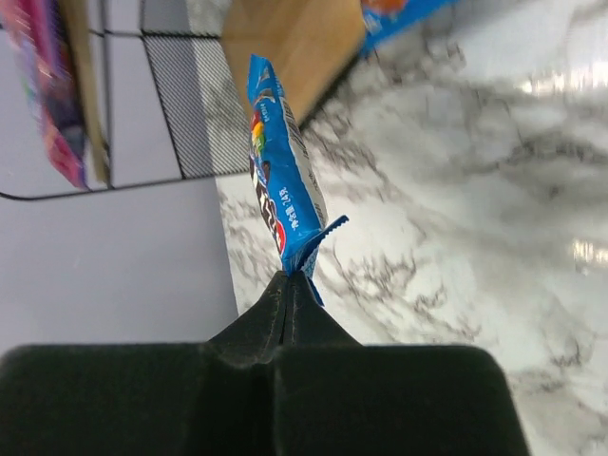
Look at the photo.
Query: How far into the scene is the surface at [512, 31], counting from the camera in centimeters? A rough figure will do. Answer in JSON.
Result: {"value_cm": 17}
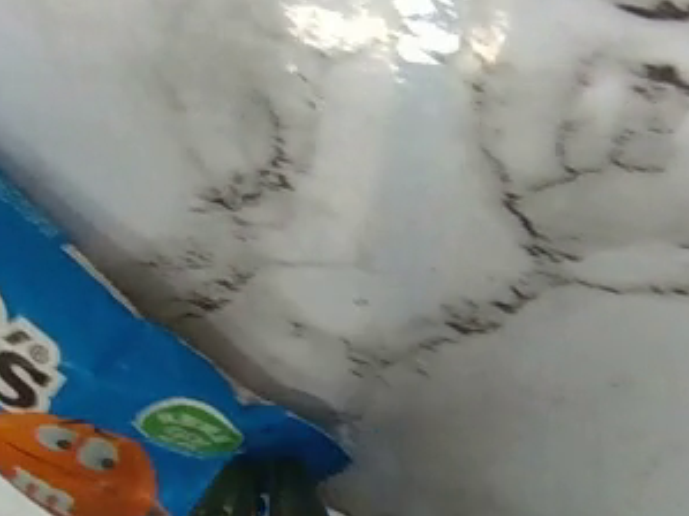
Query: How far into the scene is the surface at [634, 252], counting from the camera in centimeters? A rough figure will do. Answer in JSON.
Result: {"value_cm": 11}
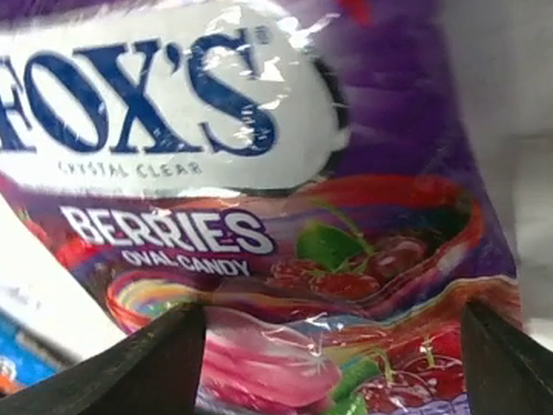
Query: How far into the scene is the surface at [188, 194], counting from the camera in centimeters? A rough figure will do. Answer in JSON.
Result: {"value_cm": 11}
